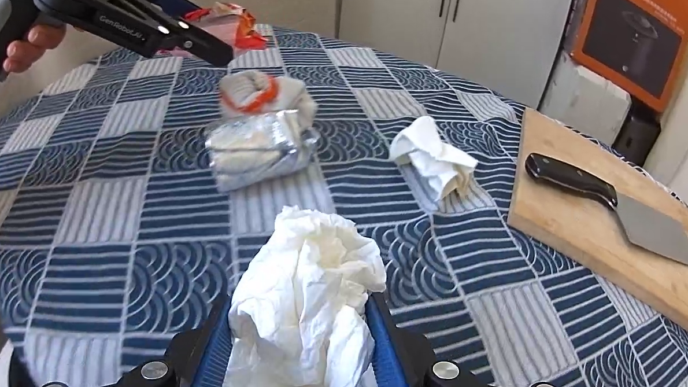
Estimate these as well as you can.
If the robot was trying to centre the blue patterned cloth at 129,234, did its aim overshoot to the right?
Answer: yes
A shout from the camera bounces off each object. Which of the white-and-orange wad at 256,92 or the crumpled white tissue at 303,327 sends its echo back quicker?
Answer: the crumpled white tissue
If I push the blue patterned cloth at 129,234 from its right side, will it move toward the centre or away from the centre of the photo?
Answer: away from the centre
